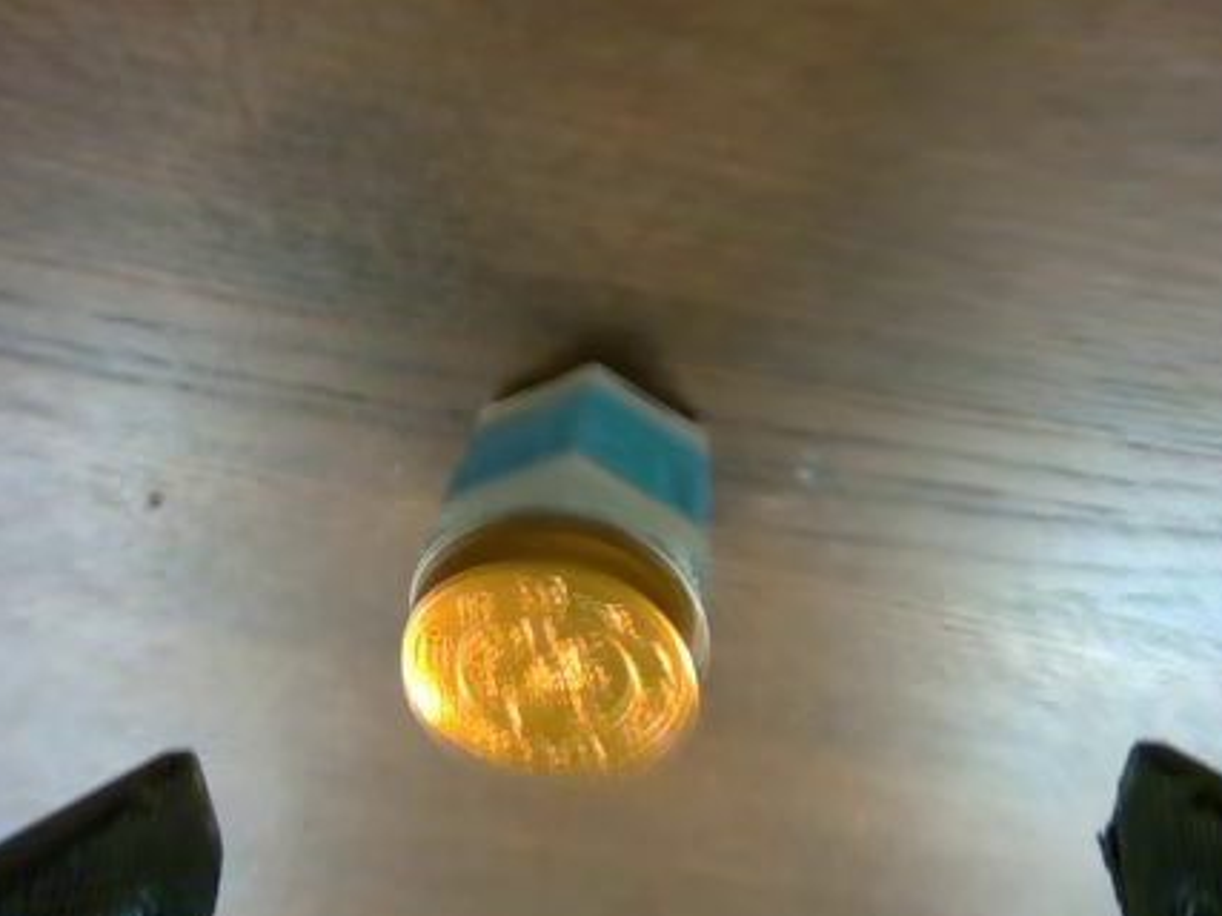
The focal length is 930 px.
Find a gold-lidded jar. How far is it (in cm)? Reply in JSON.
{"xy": [559, 622], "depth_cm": 11.0}
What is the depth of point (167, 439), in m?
0.162
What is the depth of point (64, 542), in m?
0.176
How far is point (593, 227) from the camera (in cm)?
13.8
